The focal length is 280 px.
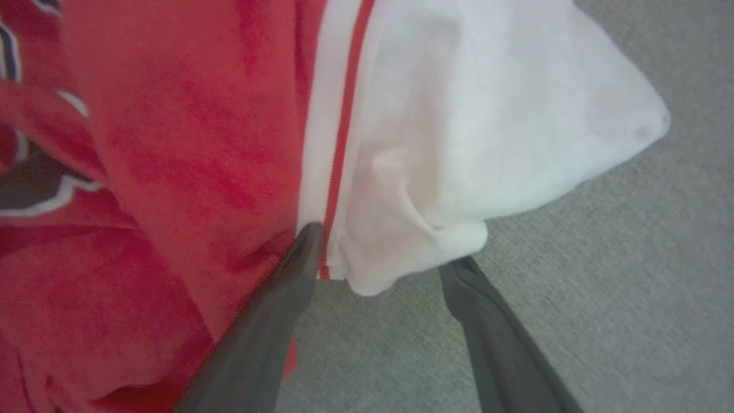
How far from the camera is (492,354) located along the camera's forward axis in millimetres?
64

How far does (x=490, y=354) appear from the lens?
2.54 inches

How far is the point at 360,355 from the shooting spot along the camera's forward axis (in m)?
0.096

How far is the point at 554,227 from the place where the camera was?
3.99 inches

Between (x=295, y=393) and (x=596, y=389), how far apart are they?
0.116 metres

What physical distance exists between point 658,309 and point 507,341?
9.7cm

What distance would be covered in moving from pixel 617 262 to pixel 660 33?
0.306 ft

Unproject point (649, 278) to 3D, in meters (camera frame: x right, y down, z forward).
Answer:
(0.111, 0.029, 0.108)

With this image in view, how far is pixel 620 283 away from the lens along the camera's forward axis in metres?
0.106

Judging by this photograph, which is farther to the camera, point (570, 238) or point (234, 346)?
point (570, 238)

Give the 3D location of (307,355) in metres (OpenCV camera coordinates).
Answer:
(-0.021, 0.051, 0.095)

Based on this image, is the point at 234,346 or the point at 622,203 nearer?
the point at 234,346

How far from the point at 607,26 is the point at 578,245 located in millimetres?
83

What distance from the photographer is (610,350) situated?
107 millimetres

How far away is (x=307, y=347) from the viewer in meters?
0.095

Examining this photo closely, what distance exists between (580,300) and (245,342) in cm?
11.5

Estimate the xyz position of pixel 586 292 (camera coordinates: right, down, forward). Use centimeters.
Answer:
(8.2, 3.3, 10.4)

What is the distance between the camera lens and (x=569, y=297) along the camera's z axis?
10.4 centimetres

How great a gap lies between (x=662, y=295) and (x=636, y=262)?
0.020 metres

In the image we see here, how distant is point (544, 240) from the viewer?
3.98 inches
